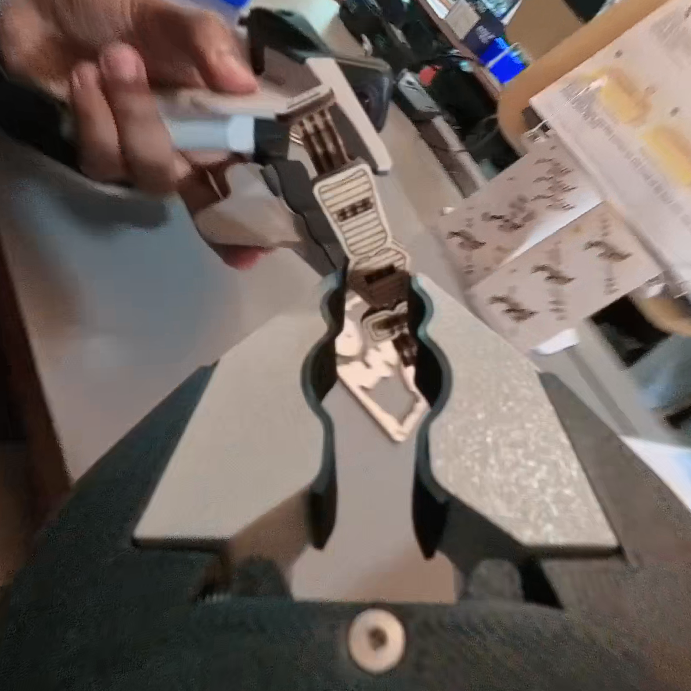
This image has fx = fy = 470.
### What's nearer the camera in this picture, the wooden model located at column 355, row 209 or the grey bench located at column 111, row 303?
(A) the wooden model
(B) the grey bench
A

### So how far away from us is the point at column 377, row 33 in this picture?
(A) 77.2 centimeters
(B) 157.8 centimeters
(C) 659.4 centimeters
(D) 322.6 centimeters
A

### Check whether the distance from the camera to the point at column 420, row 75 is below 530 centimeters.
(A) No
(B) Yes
B

